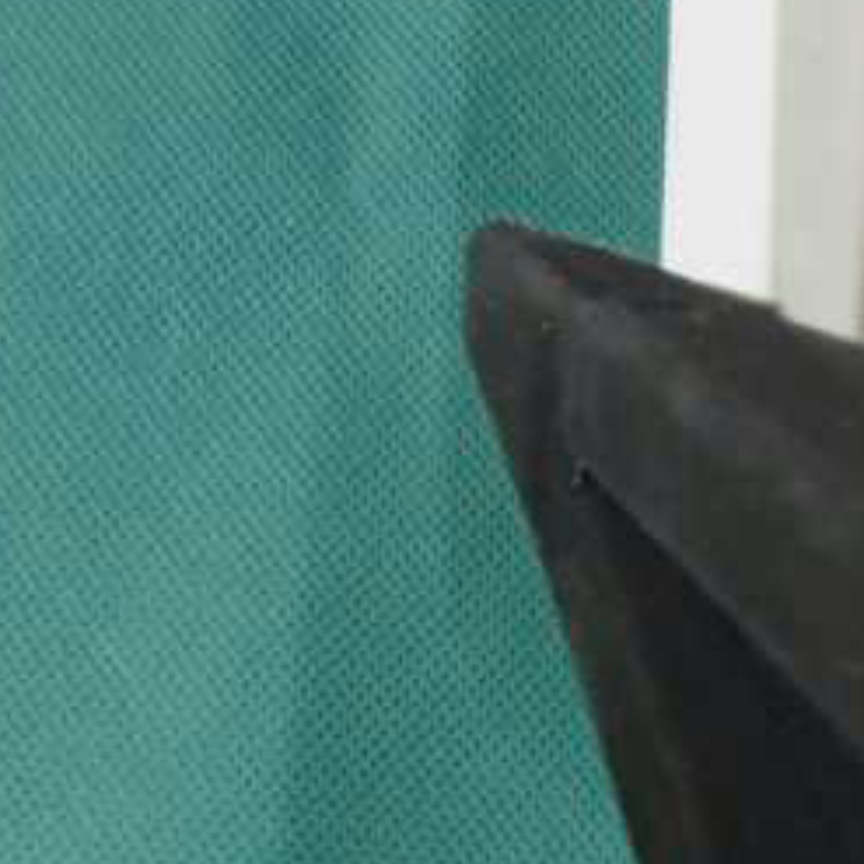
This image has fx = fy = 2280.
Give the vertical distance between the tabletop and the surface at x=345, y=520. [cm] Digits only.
0.0
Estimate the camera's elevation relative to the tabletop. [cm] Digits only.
24.0
